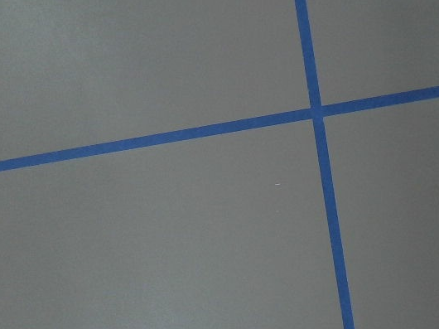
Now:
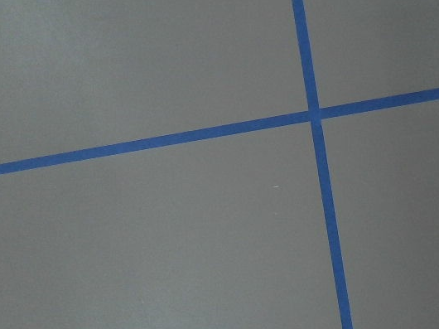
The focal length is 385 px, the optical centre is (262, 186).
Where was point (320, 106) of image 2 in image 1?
[323, 104]
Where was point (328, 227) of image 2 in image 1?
[330, 225]
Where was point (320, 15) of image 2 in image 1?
[323, 11]
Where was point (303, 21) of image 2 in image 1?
[305, 17]
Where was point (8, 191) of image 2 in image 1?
[8, 188]
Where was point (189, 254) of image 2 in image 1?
[190, 251]
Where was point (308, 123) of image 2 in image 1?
[310, 121]
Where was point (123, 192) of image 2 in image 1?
[124, 190]
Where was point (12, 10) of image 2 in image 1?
[12, 5]
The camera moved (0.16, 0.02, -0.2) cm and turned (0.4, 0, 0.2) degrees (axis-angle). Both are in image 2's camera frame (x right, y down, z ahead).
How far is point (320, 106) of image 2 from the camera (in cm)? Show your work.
In image 1: (323, 104)
Lens distortion: small
Corrected for the turn = (323, 104) rotated by (-0.4, 0, -0.2) degrees = (323, 107)
Shift in x = 323 - 320 = 3 px, too small to triangulate
Depth ≈ 35.6 cm
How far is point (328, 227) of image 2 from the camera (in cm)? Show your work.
In image 1: (330, 225)
Lens distortion: small
Corrected for the turn = (330, 225) rotated by (-0.4, 0, -0.2) degrees = (330, 227)
Shift in x = 330 - 328 = 2 px, too small to triangulate
Depth ≈ 36.4 cm
